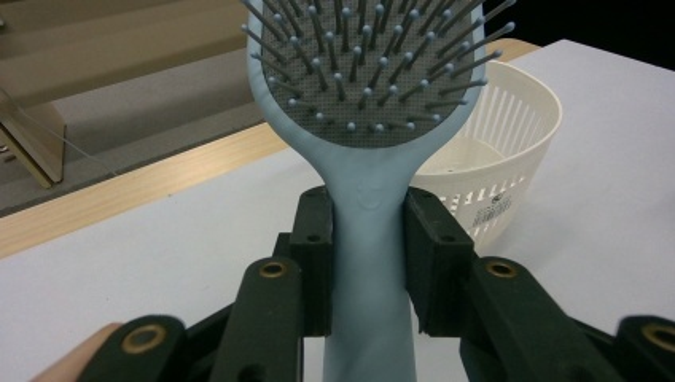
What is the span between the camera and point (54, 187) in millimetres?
1445

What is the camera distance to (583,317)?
22.7 cm

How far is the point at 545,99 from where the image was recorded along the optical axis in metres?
0.24

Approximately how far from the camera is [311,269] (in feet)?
0.24

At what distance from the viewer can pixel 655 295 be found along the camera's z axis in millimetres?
235

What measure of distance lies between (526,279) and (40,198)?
1829mm

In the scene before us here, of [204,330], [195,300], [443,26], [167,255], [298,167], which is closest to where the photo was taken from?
[204,330]

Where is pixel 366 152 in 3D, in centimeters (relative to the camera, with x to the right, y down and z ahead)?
(0.8, -1.0, 8.9)

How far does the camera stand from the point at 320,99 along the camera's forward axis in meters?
0.09

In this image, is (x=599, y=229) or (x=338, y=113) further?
(x=599, y=229)

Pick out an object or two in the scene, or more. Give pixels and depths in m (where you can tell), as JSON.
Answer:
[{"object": "basket", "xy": [510, 150]}, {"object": "hairbrush", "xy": [370, 198], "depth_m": 0.088}]

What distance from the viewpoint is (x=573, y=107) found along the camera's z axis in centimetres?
40.2

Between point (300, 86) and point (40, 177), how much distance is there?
179.6 centimetres

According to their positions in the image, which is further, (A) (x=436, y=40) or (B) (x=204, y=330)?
(A) (x=436, y=40)

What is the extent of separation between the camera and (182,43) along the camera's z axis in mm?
1411

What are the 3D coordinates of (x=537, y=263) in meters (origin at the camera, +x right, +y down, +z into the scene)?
(0.151, 0.054, 0.259)

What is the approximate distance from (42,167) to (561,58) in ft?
5.84

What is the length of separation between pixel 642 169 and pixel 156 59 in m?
1.58
